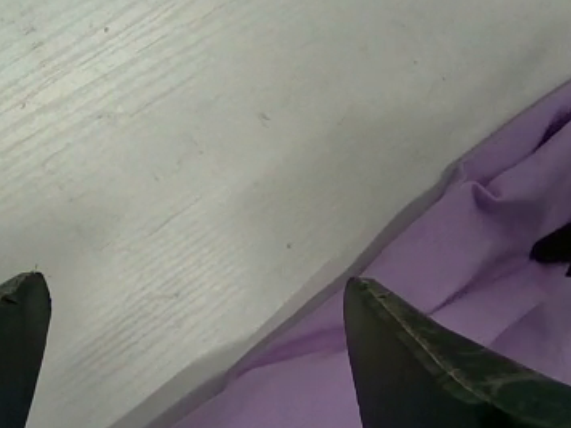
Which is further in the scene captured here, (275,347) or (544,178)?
(544,178)

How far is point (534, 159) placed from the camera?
12.49 inches

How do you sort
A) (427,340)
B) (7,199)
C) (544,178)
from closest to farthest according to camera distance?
(427,340), (7,199), (544,178)

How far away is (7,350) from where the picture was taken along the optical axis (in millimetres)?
117

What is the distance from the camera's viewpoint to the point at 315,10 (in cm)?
25.9

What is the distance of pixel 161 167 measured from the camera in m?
0.23

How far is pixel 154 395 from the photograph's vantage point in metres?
0.22

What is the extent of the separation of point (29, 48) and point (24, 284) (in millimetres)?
103

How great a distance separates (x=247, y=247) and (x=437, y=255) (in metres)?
0.09

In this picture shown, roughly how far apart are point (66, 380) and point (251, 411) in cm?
7.1

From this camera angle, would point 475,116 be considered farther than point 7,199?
Yes

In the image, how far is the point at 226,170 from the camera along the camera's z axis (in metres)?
0.24

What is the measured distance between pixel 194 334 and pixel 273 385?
38 millimetres

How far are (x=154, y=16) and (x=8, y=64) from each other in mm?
55

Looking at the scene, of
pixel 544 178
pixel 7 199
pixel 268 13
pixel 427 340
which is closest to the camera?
pixel 427 340

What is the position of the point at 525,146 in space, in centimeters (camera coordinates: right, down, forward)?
(11.4, -3.2, 31.7)

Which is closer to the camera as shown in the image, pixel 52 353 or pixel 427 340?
pixel 427 340

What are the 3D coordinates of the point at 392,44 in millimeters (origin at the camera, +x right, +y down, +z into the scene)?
(46, -74, 280)

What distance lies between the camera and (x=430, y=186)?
0.29 m

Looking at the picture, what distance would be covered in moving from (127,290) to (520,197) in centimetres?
19.3

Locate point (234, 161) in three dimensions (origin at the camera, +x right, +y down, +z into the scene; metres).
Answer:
(-0.020, -0.020, 0.241)

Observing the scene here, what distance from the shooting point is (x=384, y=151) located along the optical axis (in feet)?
0.91

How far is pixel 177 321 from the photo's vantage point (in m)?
0.23
